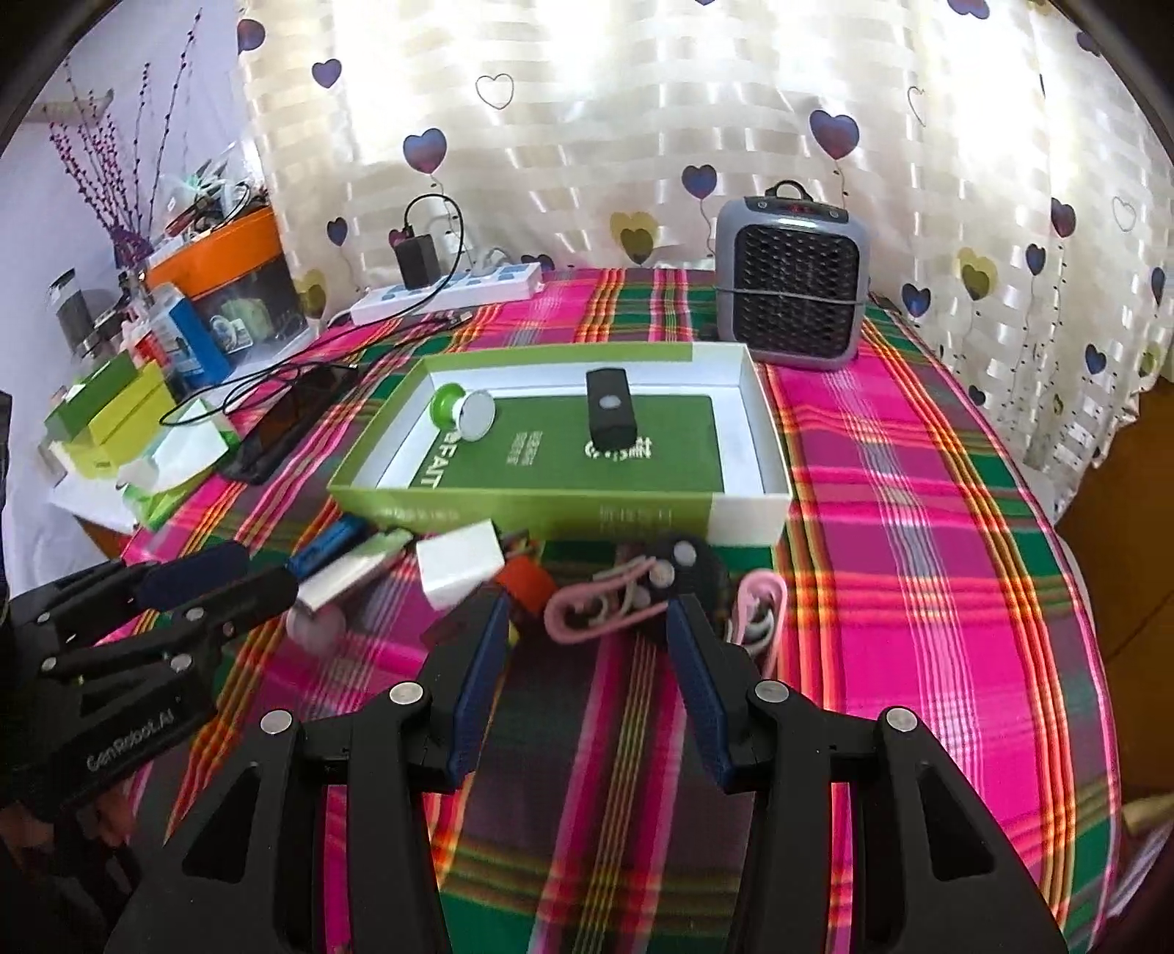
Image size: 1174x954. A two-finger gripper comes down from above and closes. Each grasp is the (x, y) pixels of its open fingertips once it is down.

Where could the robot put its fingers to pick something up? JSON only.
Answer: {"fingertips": [[420, 437], [511, 407]]}

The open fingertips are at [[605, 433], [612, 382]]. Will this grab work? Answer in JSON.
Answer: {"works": false, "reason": "finger_hits_object"}

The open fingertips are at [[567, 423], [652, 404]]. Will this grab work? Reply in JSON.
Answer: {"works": true}

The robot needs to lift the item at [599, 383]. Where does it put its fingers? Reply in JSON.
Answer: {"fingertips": [[575, 420], [647, 412]]}

